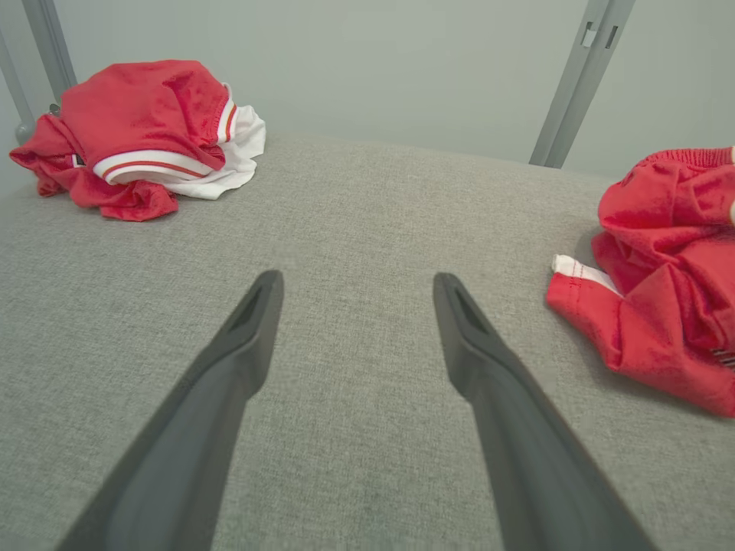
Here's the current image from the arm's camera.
Question: I'd like the distance from the camera to the point at 12,311. Round it. Tell me briefly.
Answer: 8 inches.

Question: Estimate, in the real 3D scene, the distance from the point at 12,311 to the garment near 692,268. Round it. Answer in a sentence.
Answer: It's about 15 inches.

Question: How far does the point at 616,416 sit from the point at 707,489? Round it. Tell me briefly.
Answer: Roughly 2 inches.

Question: Which is at less depth: the point at 272,484 or the garment near 692,268? Answer in a sentence.
Answer: The point at 272,484 is closer.

Question: Give me the range from the camera to the point at 616,416. Round it. Tell me briefly.
Answer: Close to 8 inches.

Question: How far away from the viewer does the point at 671,420 sit? Round it. Tell me briefly.
Answer: Maybe 8 inches.

Question: I need the actual distance from the point at 272,484 to the point at 68,403, not the on-screen one. Round it. Tell me briefly.
Answer: Around 4 inches, point to point.

Question: Depth reading at the point at 707,489? Round it. Tell me briefly.
Answer: 7 inches from the camera.

